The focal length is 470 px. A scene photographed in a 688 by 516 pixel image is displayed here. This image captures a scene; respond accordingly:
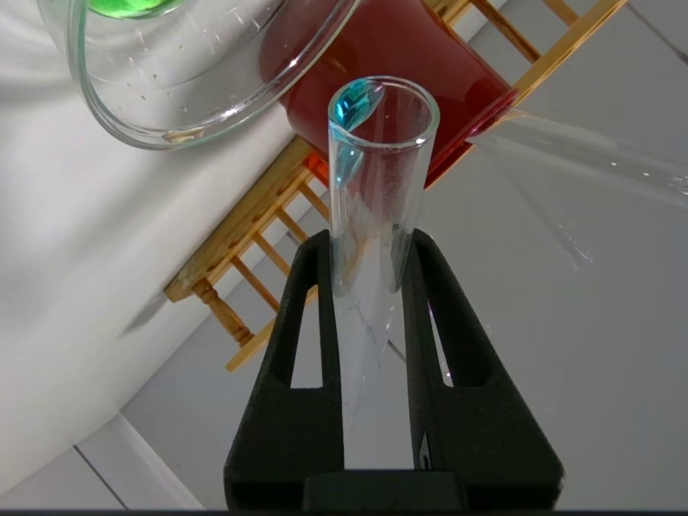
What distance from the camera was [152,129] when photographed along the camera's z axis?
11.9cm

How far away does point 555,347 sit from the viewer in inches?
20.00

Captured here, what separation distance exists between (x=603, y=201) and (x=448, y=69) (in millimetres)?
371

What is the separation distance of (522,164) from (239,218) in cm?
30.7

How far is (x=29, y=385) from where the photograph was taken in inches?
12.05

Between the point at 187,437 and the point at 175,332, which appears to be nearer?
the point at 175,332

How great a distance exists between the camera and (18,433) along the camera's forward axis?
0.380 m

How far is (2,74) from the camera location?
11.5 centimetres

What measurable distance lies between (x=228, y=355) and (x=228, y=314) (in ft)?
0.876

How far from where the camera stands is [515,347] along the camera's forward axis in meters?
0.519

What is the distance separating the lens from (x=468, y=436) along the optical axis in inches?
3.25

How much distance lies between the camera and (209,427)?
0.651 meters

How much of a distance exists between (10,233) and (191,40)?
0.096 meters

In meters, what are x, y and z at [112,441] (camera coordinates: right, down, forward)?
(-0.343, 0.272, 0.673)

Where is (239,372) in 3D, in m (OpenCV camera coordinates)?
(-0.142, 0.154, 0.621)

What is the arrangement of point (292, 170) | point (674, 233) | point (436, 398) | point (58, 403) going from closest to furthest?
1. point (436, 398)
2. point (292, 170)
3. point (58, 403)
4. point (674, 233)

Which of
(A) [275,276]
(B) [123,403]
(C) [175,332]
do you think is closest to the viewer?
(C) [175,332]

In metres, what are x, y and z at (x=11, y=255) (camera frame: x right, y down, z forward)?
(-0.130, -0.001, 0.177)

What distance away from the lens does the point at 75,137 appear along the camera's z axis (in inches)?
6.03

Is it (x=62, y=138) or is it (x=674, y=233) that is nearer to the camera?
(x=62, y=138)

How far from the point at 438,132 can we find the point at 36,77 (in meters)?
0.127

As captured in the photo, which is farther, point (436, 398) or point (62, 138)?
point (62, 138)

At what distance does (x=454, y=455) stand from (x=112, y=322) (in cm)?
31.9
